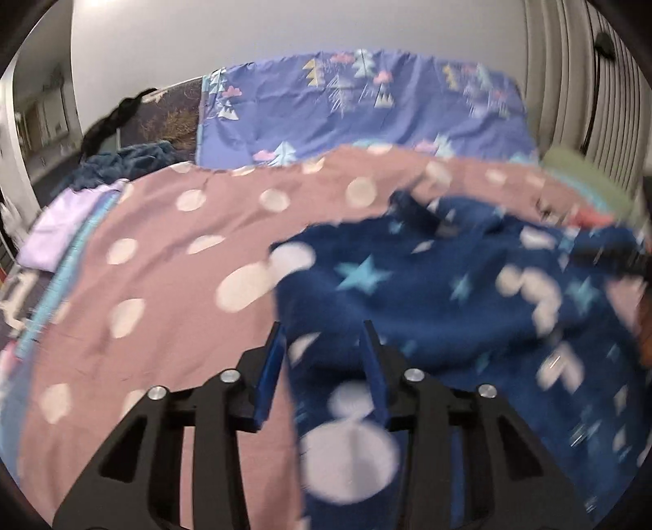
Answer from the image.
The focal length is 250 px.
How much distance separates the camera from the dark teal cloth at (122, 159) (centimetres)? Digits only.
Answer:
66.1
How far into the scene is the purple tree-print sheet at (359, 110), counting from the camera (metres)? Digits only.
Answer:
0.785
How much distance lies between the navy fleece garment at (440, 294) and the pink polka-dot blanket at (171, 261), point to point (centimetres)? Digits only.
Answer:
38.9
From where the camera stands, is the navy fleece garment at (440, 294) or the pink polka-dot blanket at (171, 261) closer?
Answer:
navy fleece garment
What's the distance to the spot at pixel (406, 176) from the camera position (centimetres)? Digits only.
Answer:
52.0
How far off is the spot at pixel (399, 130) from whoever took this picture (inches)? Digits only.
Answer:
31.6
